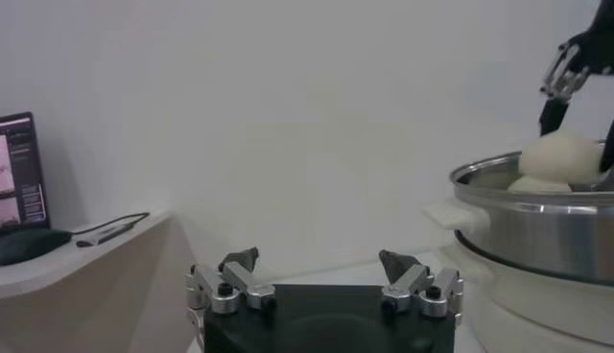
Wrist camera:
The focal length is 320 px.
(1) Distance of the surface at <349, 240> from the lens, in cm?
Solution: Roughly 70.4 cm from the viewpoint.
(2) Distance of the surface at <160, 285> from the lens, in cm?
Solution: Roughly 74.0 cm from the viewpoint.
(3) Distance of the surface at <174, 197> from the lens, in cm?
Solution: Roughly 70.8 cm from the viewpoint.
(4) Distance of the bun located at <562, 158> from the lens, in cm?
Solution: Roughly 32.4 cm from the viewpoint.
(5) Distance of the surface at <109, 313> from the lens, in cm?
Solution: Roughly 75.7 cm from the viewpoint.
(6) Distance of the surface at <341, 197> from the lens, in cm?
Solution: Roughly 69.2 cm from the viewpoint.
